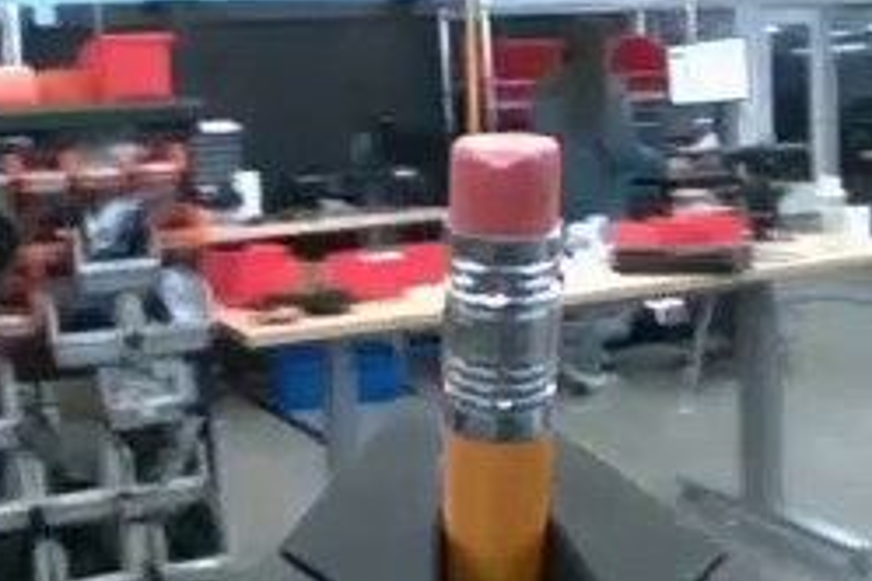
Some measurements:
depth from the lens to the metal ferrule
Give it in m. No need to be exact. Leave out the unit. 0.07
